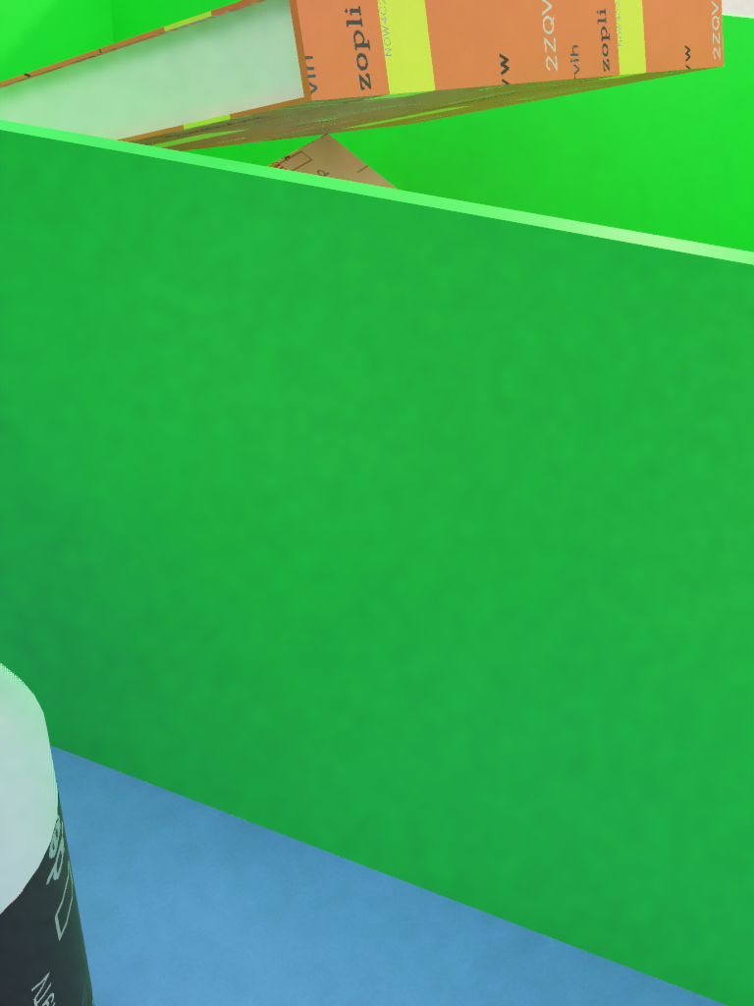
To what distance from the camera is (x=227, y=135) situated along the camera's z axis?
0.287m

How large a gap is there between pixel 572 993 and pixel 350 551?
118 mm

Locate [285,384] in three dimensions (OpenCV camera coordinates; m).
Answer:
(-0.018, -0.023, 0.193)

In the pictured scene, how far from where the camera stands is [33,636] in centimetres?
26.3

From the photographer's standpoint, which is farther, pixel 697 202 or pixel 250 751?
pixel 697 202

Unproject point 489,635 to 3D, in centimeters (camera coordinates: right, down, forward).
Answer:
(2.3, 2.7, 20.4)

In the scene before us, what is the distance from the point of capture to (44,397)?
21.9 centimetres

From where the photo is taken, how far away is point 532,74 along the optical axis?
0.260 m

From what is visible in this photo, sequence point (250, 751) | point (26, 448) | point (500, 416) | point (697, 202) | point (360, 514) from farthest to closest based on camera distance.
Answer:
point (697, 202) → point (250, 751) → point (26, 448) → point (360, 514) → point (500, 416)

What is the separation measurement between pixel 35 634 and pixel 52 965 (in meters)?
0.110

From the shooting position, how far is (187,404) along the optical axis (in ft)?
0.671

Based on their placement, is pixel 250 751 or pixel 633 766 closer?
pixel 633 766

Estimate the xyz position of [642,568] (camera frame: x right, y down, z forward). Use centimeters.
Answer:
(4.8, 1.2, 18.3)

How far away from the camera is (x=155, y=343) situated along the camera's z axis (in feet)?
0.655

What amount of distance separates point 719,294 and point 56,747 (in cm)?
21.9

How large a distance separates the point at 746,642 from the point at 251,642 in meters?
0.108

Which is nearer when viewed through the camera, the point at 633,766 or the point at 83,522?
the point at 633,766

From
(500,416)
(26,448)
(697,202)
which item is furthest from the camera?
(697,202)

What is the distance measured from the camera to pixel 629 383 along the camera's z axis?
0.166 metres

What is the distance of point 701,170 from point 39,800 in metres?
0.375

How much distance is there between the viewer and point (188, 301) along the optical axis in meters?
0.192

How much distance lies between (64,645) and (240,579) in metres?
0.065

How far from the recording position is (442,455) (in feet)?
0.614
